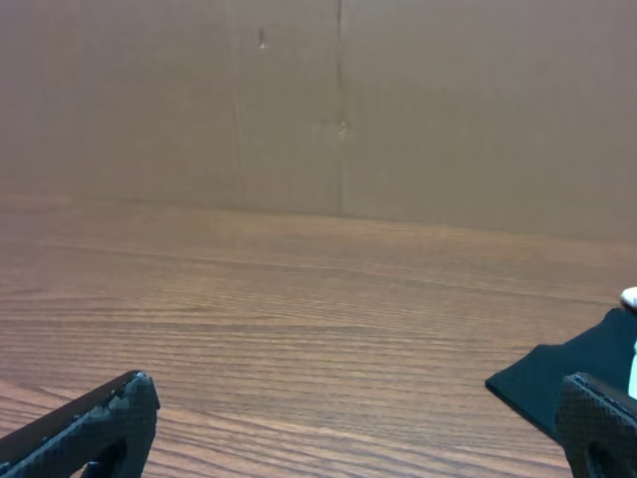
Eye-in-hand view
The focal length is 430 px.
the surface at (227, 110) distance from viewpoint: 0.605 metres
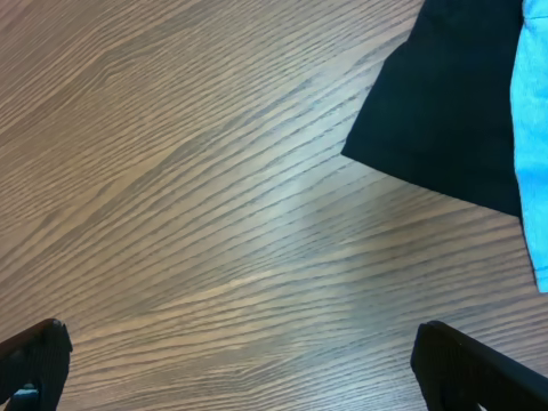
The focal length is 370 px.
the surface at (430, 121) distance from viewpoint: 0.252 metres
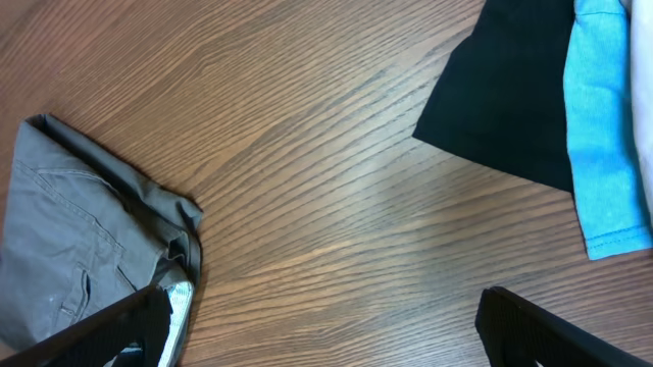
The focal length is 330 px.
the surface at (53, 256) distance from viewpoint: 0.397 metres
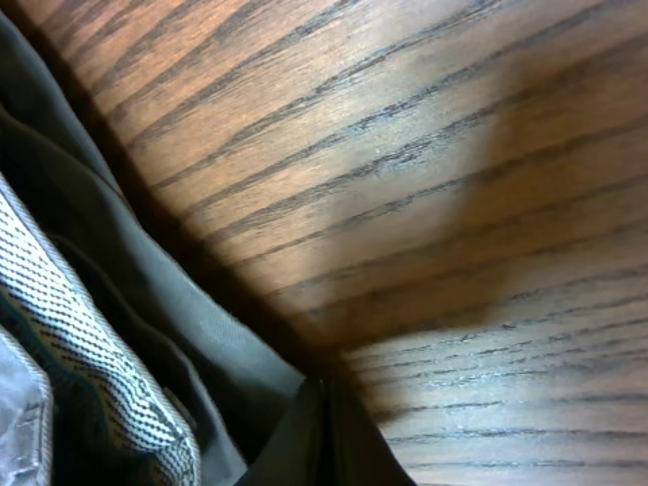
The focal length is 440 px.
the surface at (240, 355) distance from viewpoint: 0.111 metres
